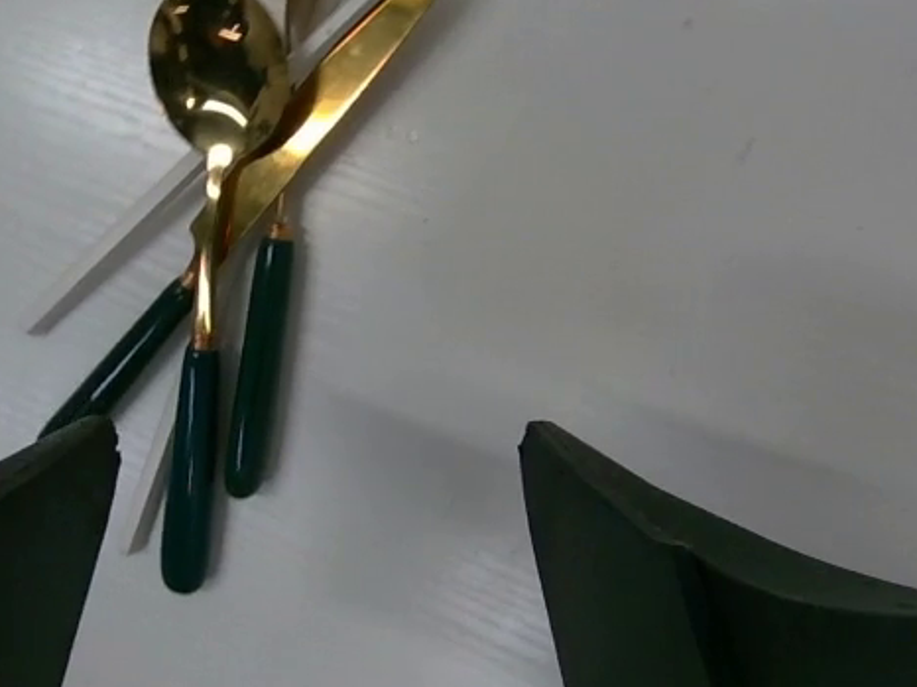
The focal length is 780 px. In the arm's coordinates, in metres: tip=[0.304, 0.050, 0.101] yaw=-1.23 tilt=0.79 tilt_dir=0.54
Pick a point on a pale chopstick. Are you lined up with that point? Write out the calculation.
Pale chopstick: at (85, 274)
Where the gripper would land, going straight down: (385, 372)
Gap right in the image ≈ -0.097 m
Gap up in the image ≈ 0.028 m
Image right, in the arm's axes = (cos(yaw), sin(yaw)) = (cos(-1.23), sin(-1.23)) = (0.334, -0.942)
Image up, in the arm's axes = (-sin(yaw), cos(yaw)) = (0.942, 0.334)
Move = gap right × image right + gap up × image up = -0.097 × (0.334, -0.942) + 0.028 × (0.942, 0.334) = (-0.006, 0.101) m
Goal = tip + move = (0.304, 0.050) + (-0.006, 0.101) = (0.298, 0.151) m
Distance to move = √((-0.006)² + 0.101²) = 0.101 m
Lined up (within 0.02 m)? 0.101 ≥ 0.02, so no
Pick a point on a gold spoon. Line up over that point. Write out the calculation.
Gold spoon: at (217, 48)
Where the gripper would land, going straight down: (385, 372)
Gap right in the image ≈ -0.041 m
Gap up in the image ≈ 0.089 m
Image right, in the arm's axes = (cos(yaw), sin(yaw)) = (cos(-1.23), sin(-1.23)) = (0.334, -0.942)
Image up, in the arm's axes = (-sin(yaw), cos(yaw)) = (0.942, 0.334)
Move = gap right × image right + gap up × image up = -0.041 × (0.334, -0.942) + 0.089 × (0.942, 0.334) = (0.070, 0.068) m
Goal = tip + move = (0.304, 0.050) + (0.070, 0.068) = (0.374, 0.118) m
Distance to move = √(0.070² + 0.068²) = 0.098 m
Lined up before moving (within 0.02 m)? 0.098 ≥ 0.02, so no
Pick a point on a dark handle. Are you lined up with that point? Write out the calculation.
Dark handle: at (252, 426)
Where the gripper would land, going straight down: (385, 372)
Gap right in the image ≈ -0.040 m
Gap up in the image ≈ -0.017 m
Image right, in the arm's axes = (cos(yaw), sin(yaw)) = (cos(-1.23), sin(-1.23)) = (0.334, -0.942)
Image up, in the arm's axes = (-sin(yaw), cos(yaw)) = (0.942, 0.334)
Move = gap right × image right + gap up × image up = -0.040 × (0.334, -0.942) + (-0.017) × (0.942, 0.334) = (-0.029, 0.032) m
Goal = tip + move = (0.304, 0.050) + (-0.029, 0.032) = (0.275, 0.082) m
Distance to move = √((-0.029)² + 0.032²) = 0.043 m
Lined up (within 0.02 m)? 0.043 ≥ 0.02, so no
